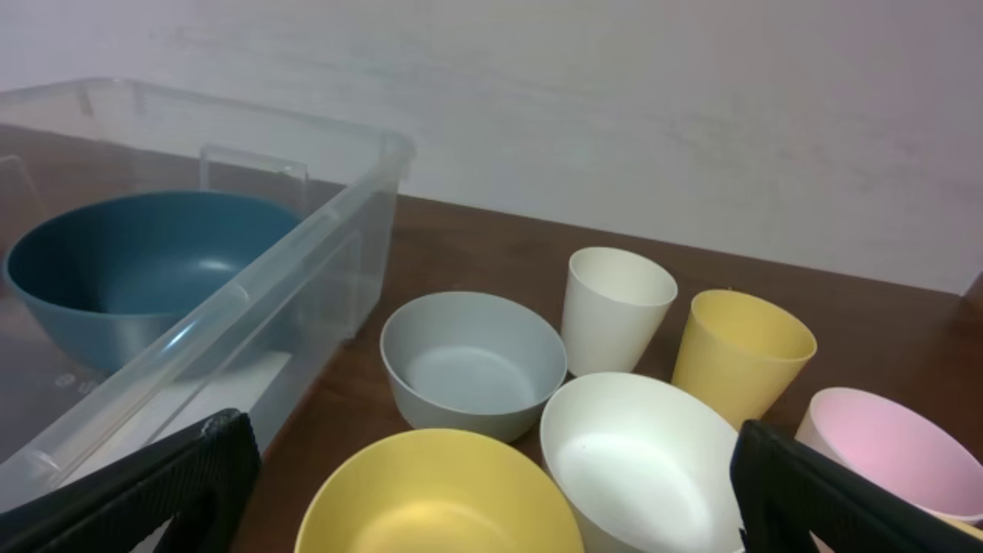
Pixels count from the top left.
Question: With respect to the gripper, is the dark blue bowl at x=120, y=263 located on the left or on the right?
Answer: Left

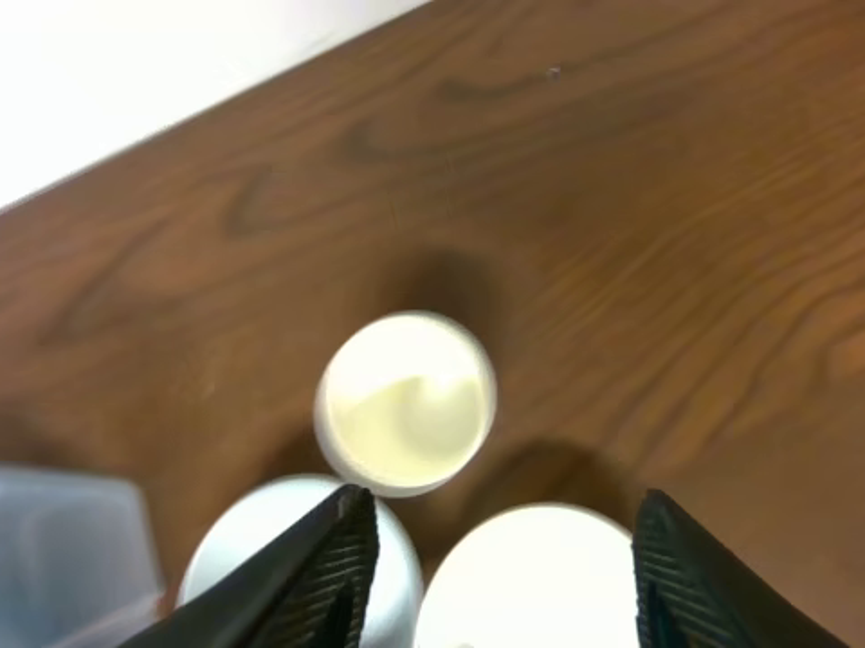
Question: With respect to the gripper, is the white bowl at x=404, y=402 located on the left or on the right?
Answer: Left

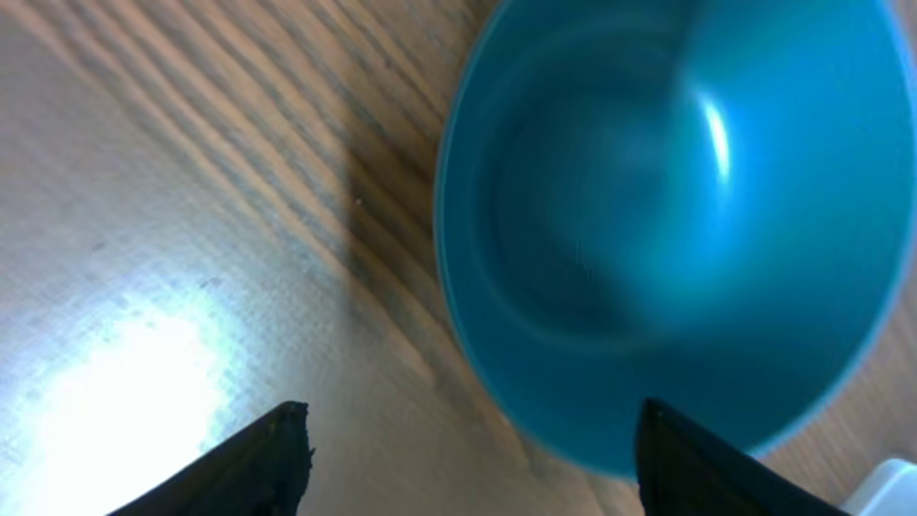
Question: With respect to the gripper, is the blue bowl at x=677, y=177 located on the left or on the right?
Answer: Right

